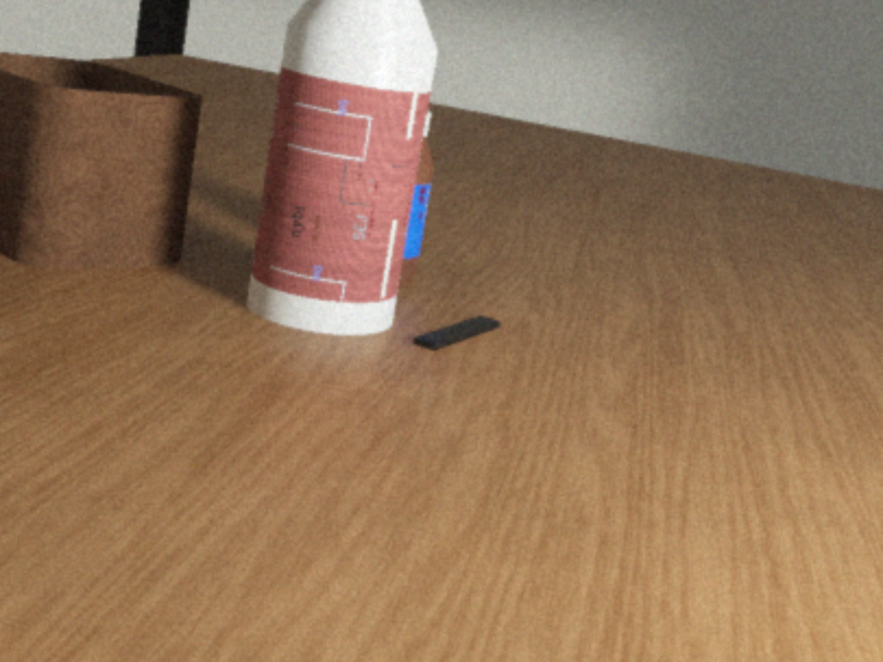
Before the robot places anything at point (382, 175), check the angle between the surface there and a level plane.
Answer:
90 deg
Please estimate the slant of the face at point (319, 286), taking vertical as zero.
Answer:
0 deg
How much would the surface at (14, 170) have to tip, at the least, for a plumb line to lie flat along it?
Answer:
0 deg
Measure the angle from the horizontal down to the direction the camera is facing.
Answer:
15 deg
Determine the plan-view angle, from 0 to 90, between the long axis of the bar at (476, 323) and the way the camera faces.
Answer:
27 deg
